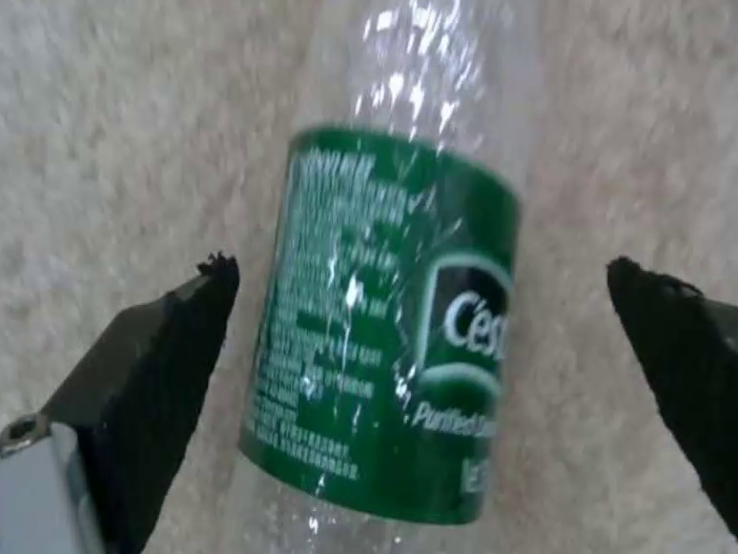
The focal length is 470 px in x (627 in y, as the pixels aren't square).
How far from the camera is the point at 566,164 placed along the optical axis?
143mm

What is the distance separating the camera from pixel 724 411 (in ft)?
0.27

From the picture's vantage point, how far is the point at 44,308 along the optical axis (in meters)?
0.14

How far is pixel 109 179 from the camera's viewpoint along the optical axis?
140 millimetres

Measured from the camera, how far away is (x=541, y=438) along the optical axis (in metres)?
0.14

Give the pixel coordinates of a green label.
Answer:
(389, 315)

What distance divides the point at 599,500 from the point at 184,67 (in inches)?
6.30

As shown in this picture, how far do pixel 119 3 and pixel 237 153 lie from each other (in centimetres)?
4.9

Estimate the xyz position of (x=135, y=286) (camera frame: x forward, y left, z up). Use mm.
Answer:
(139, 68, -2)

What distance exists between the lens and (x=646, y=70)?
144 millimetres

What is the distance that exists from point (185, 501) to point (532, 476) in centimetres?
10.4

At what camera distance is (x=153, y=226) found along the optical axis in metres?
0.14

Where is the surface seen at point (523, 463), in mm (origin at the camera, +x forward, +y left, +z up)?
(140, -47, -43)

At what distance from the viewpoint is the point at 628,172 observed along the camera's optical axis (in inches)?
5.61
